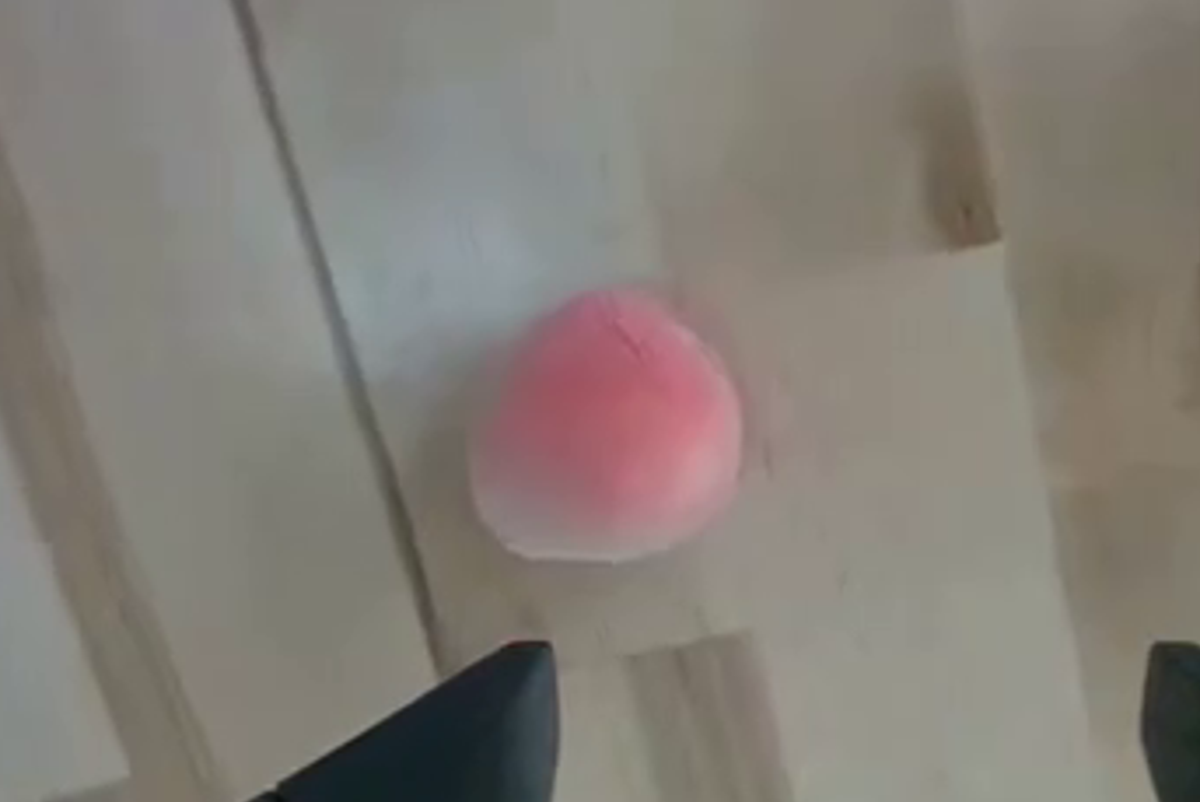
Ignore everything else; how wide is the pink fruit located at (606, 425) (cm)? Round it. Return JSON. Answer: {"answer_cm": 4}
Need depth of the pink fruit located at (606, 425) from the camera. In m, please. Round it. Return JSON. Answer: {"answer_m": 0.14}
